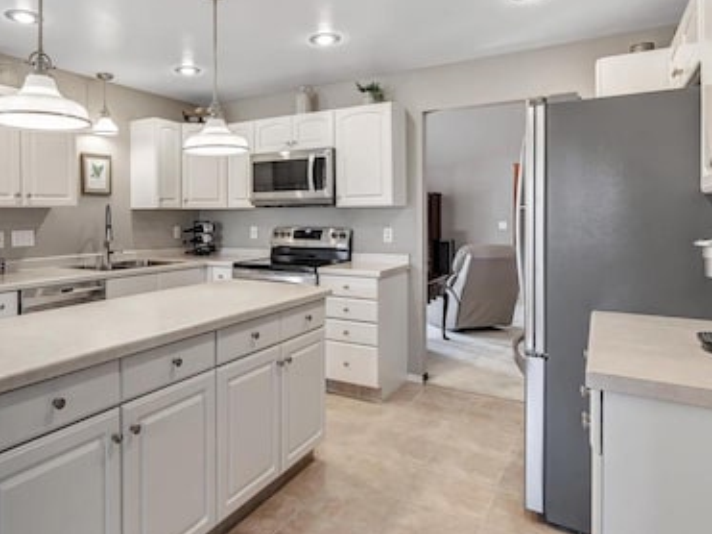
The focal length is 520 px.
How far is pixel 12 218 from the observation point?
11.1ft

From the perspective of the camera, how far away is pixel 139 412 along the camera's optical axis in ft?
5.29

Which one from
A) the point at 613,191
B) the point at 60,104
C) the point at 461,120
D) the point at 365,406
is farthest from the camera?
the point at 461,120

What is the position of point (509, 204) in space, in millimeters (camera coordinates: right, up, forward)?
(1988, 892, 7476)

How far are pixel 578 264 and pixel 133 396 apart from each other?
182 centimetres

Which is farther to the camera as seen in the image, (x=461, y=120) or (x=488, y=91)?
(x=461, y=120)

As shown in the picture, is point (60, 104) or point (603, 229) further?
point (603, 229)

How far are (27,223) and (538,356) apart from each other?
3456 mm

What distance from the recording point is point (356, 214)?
14.7 feet

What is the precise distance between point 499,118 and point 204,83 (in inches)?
181

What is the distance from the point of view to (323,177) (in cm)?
410

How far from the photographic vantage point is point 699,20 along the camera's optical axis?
207cm

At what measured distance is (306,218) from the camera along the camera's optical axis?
466 centimetres

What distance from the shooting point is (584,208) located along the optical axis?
2.31 m

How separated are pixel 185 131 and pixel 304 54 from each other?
1517 mm

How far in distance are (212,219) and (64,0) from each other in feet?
9.45

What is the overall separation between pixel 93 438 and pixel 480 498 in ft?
6.30

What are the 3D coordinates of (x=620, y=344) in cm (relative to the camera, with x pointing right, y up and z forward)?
(75, -22, 174)

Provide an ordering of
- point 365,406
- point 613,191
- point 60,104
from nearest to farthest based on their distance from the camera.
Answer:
point 60,104
point 613,191
point 365,406

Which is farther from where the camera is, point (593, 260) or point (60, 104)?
point (593, 260)

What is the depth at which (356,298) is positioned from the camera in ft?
12.6

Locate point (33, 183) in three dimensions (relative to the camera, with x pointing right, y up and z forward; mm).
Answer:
(-2221, 570, 3172)

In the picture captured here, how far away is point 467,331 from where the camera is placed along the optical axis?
6.22 m
